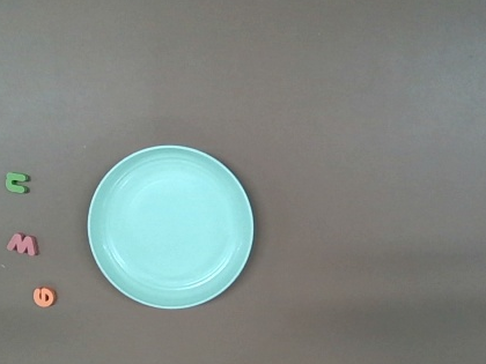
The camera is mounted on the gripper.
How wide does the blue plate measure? roughly 0.197m
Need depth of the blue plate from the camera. roughly 0.551m
